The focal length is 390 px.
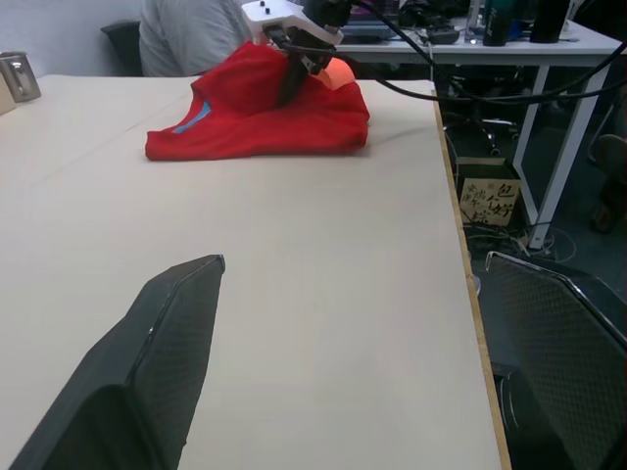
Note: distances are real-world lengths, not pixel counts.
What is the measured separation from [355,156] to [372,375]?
269 mm

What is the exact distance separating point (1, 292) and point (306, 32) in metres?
0.346

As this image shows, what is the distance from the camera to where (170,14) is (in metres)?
0.886

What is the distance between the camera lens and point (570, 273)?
0.075 metres

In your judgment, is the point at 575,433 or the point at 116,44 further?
the point at 116,44

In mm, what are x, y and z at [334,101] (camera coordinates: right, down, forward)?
(24, -153, 441)

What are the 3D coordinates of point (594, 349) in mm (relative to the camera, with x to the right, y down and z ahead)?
(47, 19, 64)

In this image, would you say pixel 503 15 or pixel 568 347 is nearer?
pixel 568 347

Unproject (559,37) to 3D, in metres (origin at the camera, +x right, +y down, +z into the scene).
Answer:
(0.708, -0.567, 1.093)

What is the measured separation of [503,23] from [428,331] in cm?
112.3

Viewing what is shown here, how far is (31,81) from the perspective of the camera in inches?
24.70

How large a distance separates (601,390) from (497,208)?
1.544 metres

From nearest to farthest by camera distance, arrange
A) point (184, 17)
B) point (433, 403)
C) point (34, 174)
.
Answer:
point (433, 403) < point (34, 174) < point (184, 17)

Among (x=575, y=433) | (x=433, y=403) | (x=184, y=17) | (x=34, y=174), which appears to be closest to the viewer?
(x=575, y=433)

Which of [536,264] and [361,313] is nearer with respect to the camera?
[536,264]

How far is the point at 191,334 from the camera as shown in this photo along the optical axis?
0.253 feet

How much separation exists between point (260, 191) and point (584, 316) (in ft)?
0.974

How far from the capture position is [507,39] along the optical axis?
108.6 centimetres

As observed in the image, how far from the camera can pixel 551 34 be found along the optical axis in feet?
3.404

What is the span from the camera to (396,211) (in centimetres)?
31.3

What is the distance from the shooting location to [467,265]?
0.841ft

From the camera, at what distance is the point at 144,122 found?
0.536 meters

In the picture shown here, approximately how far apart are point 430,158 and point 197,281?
36.0 centimetres
